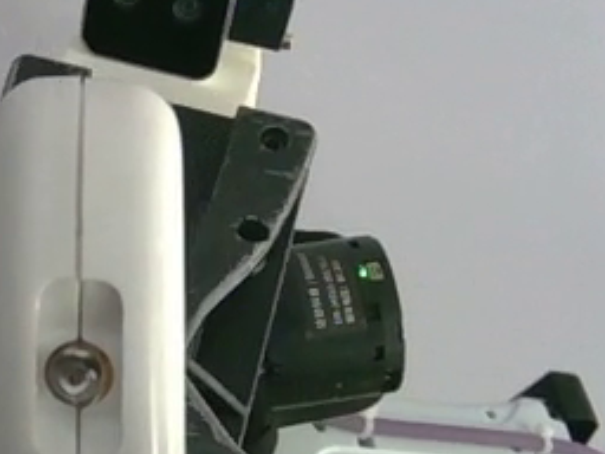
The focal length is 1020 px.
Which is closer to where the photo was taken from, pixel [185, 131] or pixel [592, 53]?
Pixel [185, 131], by the look of it.
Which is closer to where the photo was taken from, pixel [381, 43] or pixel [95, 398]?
Pixel [95, 398], by the look of it.
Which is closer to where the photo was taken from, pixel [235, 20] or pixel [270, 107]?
Pixel [235, 20], by the look of it.
